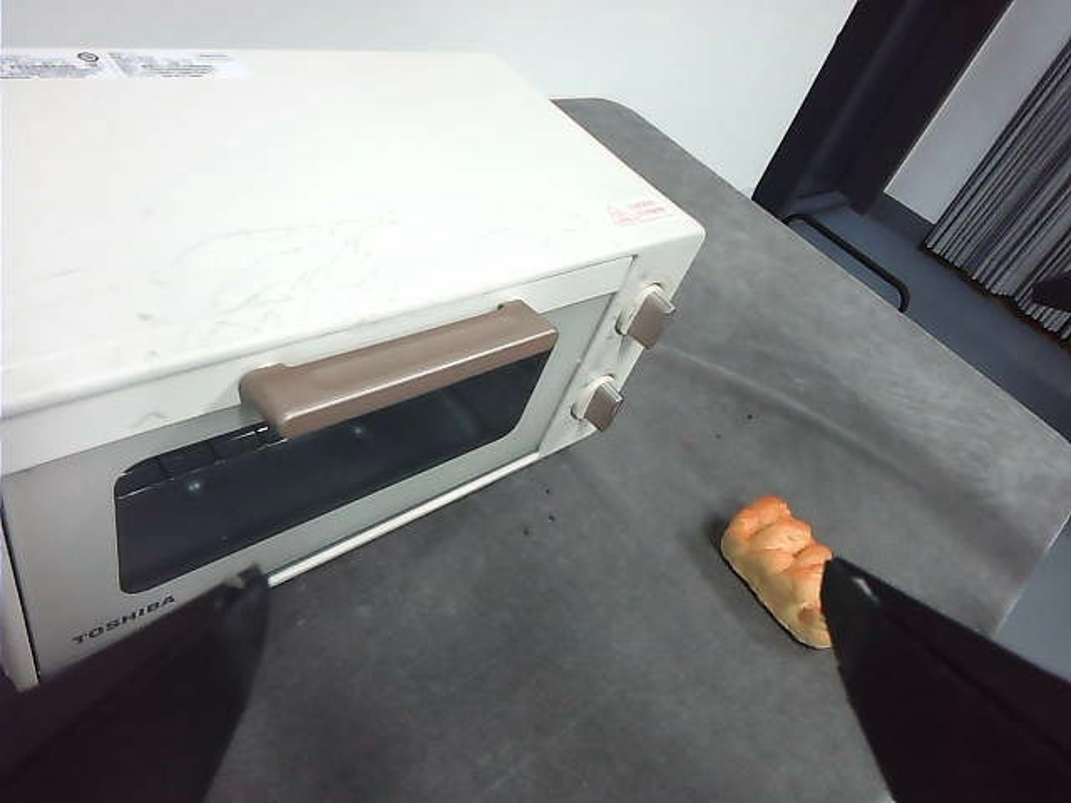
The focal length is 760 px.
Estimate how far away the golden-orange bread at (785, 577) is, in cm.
51.6
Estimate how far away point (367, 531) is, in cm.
43.2
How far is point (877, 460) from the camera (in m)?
0.700
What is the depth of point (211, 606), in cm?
10.3
